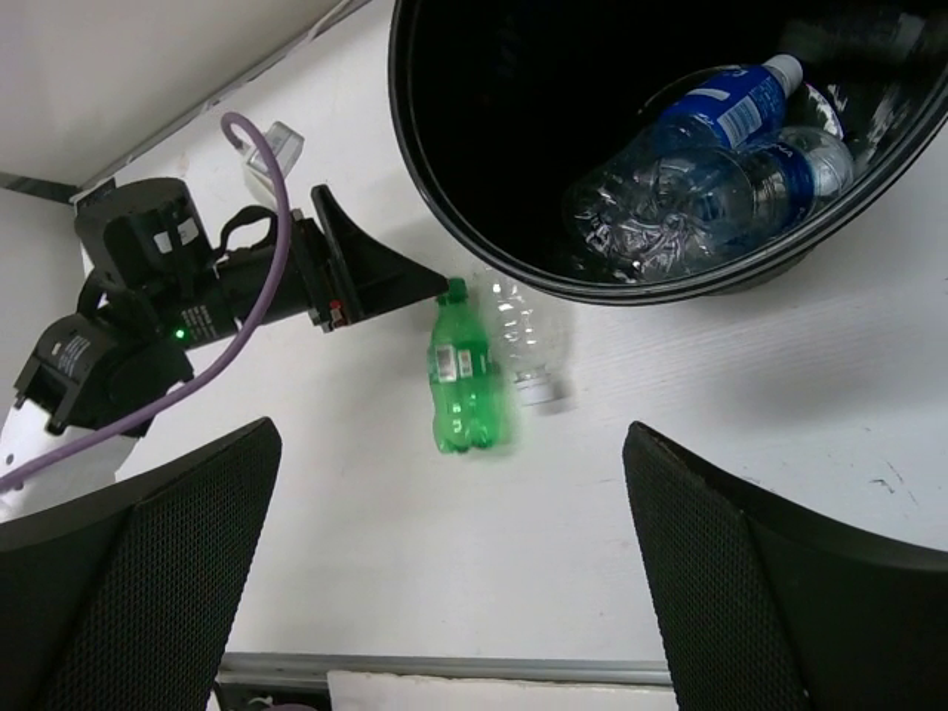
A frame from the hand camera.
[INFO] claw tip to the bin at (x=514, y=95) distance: 0.276 meters
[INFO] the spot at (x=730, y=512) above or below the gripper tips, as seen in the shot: below
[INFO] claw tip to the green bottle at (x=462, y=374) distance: 0.374 meters
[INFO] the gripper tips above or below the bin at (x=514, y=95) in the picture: below
